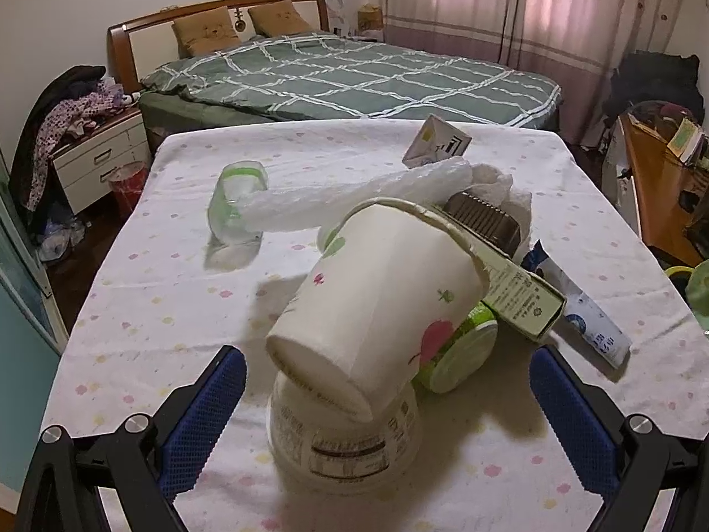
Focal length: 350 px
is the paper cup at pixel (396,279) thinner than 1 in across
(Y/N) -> N
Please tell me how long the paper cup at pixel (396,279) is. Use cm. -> 9.9 cm
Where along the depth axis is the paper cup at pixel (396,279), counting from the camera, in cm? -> 13.8 cm
